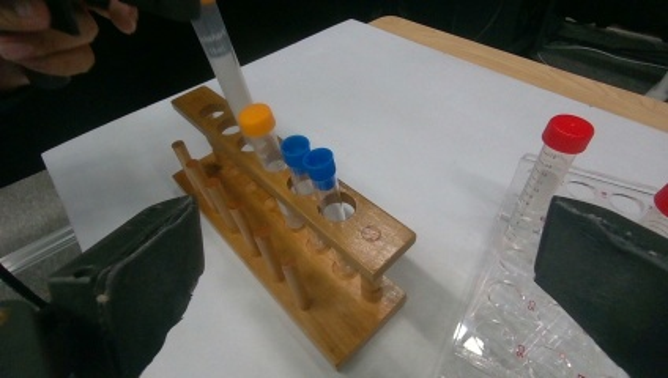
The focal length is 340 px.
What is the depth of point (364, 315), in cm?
22.8
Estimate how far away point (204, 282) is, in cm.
27.2
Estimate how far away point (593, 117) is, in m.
0.374
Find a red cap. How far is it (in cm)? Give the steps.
Position in the image: (569, 129)
Opposite edges: (559, 151), (576, 117)
Size in the image = √((576 − 559)² + (151 − 117)²) = 38 px
Physical size ≈ 2.0 cm
Distance from the camera = focal length × physical size / size in the image = 340 × 2.0 / 38 = 17.9 cm
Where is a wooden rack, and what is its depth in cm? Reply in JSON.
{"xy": [339, 304], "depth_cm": 23.4}
